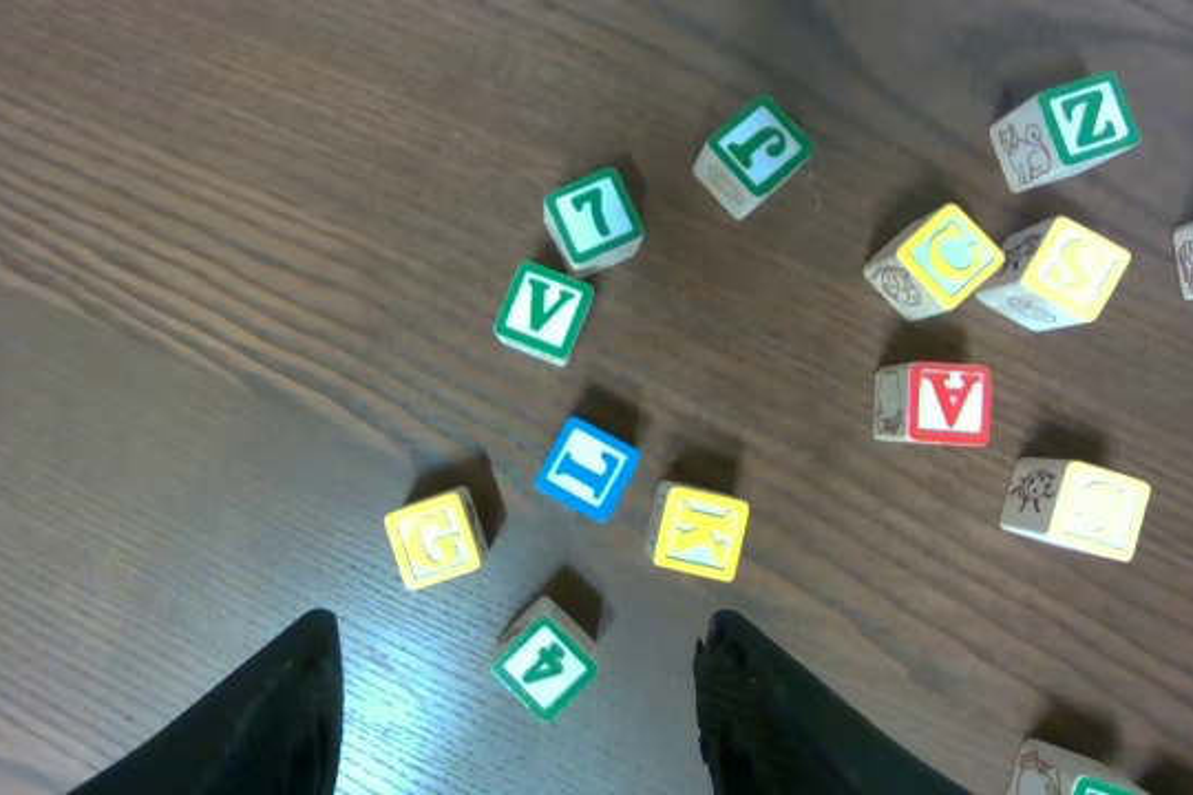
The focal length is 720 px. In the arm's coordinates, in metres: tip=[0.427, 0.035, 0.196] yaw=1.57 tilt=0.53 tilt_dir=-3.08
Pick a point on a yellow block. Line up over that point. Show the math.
Yellow block: pixel (436, 537)
Spot straight below the gripper: (527, 514)
Error right in the image ≈ -0.033 m
Error up in the image ≈ -0.007 m
Image right, in the arm's axes = (cos(yaw), sin(yaw)) = (cos(1.57), sin(1.57)) = (0.001, 1.000)
Image up, in the arm's axes = (-sin(yaw), cos(yaw)) = (-1.000, 0.001)
Move = error right * image right + error up * image up = -0.033 * (0.001, 1.000) + (-0.007) * (-1.000, 0.001) = (0.007, -0.033) m
Goal = tip + move = (0.427, 0.035) + (0.007, -0.033) = (0.434, 0.002) m
Distance to move = sqrt(0.007^2 + (-0.033)^2) = 0.034 m
Lined up before moving (within 0.02 m)? 0.034 >= 0.02, so no
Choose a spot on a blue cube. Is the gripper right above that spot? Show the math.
Blue cube: pixel (588, 467)
Spot straight below the gripper: (527, 514)
Error right in the image ≈ 0.023 m
Error up in the image ≈ 0.020 m
Image right, in the arm's axes = (cos(yaw), sin(yaw)) = (cos(1.57), sin(1.57)) = (0.001, 1.000)
Image up, in the arm's axes = (-sin(yaw), cos(yaw)) = (-1.000, 0.001)
Move = error right * image right + error up * image up = 0.023 * (0.001, 1.000) + 0.020 * (-1.000, 0.001) = (-0.020, 0.023) m
Goal = tip + move = (0.427, 0.035) + (-0.020, 0.023) = (0.407, 0.058) m
Distance to move = sqrt((-0.020)^2 + 0.023^2) = 0.030 m
Lined up (within 0.02 m)? 0.030 >= 0.02, so no
